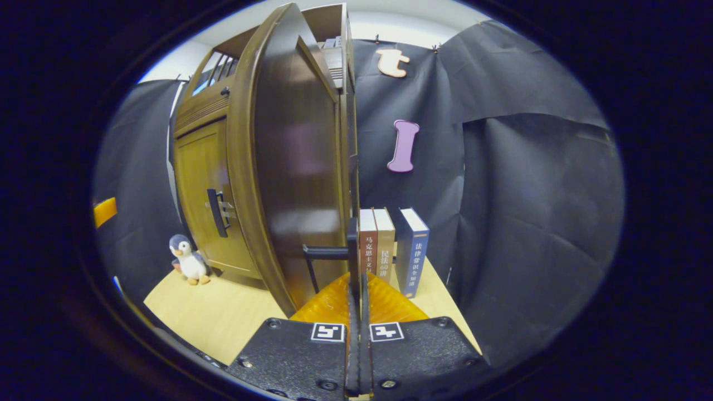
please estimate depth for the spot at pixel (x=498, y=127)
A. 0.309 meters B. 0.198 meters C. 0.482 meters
C

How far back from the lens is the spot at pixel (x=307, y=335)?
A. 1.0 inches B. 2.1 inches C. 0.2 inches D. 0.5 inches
B

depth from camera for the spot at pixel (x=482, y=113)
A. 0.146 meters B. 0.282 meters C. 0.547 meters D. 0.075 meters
C

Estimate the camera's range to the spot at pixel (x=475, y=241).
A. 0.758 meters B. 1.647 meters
A

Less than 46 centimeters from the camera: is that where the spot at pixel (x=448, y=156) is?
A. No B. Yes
A

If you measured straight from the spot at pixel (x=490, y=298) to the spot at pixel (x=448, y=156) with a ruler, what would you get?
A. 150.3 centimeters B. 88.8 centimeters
B

